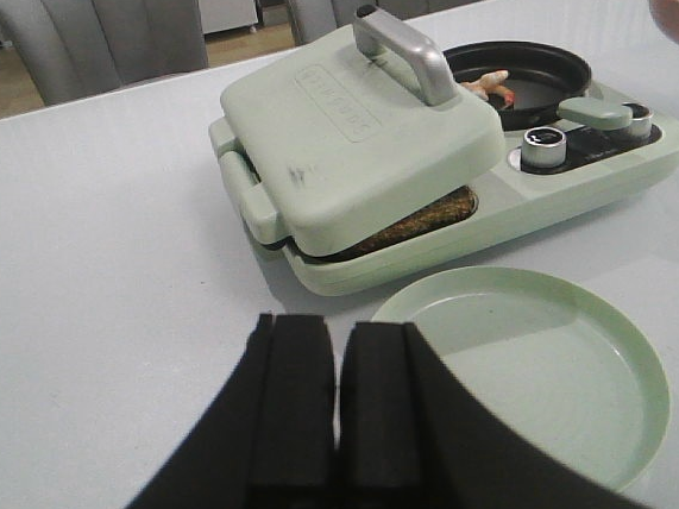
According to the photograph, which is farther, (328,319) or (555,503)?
(328,319)

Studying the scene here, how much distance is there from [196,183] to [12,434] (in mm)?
301

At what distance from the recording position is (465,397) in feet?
0.291

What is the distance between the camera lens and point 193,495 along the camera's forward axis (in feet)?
0.227

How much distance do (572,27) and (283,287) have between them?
0.635 metres

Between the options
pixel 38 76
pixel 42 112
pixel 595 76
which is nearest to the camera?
pixel 595 76

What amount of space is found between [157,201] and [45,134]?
0.264 meters

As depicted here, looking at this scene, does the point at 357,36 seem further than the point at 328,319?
Yes

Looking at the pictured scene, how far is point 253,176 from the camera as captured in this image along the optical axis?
18.49 inches

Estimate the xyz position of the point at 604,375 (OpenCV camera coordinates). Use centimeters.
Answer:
(16.6, 7.5, 37.0)

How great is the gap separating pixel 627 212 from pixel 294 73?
1.036 feet

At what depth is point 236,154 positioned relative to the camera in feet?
1.632

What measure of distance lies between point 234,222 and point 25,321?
18.9 cm

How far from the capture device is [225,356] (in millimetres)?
423

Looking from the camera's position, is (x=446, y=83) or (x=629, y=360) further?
(x=446, y=83)

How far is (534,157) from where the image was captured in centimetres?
45.3

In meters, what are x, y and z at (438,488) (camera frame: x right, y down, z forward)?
(0.012, 0.029, 0.075)

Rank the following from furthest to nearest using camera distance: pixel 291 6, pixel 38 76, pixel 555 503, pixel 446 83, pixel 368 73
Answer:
pixel 38 76 → pixel 291 6 → pixel 368 73 → pixel 446 83 → pixel 555 503

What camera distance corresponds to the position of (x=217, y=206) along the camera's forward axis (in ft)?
1.892

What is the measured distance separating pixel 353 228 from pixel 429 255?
0.070 m

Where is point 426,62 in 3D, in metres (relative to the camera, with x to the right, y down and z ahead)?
(0.061, -0.134, 0.401)

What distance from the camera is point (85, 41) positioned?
155.2cm

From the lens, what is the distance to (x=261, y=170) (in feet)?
1.458
